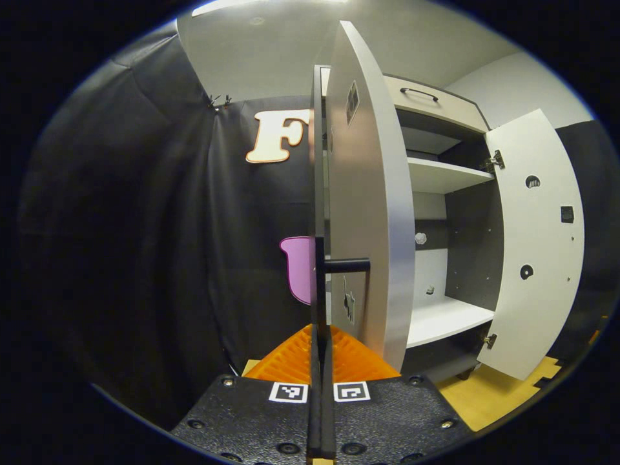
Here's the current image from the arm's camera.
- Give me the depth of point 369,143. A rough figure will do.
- Estimated at 5 in.
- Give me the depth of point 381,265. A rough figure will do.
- Estimated at 4 in.
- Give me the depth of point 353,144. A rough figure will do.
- Estimated at 6 in.
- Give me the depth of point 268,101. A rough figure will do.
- Estimated at 30 in.
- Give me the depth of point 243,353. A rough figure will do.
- Estimated at 29 in.
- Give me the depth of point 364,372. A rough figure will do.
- Estimated at 3 in.
